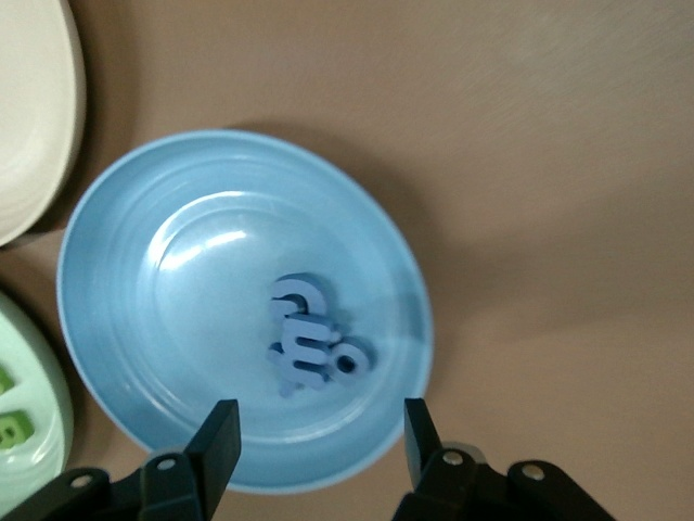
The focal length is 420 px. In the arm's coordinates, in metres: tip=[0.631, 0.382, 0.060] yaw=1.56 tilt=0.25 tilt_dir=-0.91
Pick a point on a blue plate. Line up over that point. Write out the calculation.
Blue plate: at (181, 238)
Going straight down, the gripper lands at: (349, 346)
Error right in the picture ≈ -0.092 m
Error up in the picture ≈ 0.055 m
Picture right, in the arm's axes = (cos(yaw), sin(yaw)) = (cos(1.56), sin(1.56)) = (0.011, 1.000)
Picture up, in the arm's axes = (-sin(yaw), cos(yaw)) = (-1.000, 0.011)
Move = error right × picture right + error up × picture up = -0.092 × (0.011, 1.000) + 0.055 × (-1.000, 0.011) = (-0.056, -0.091) m
New position = tip + move = (0.631, 0.382) + (-0.056, -0.091) = (0.575, 0.291) m
Length of the move = √((-0.056)² + (-0.091)²) = 0.107 m
Lined up before moving (within 0.02 m)? 0.107 ≥ 0.02, so no
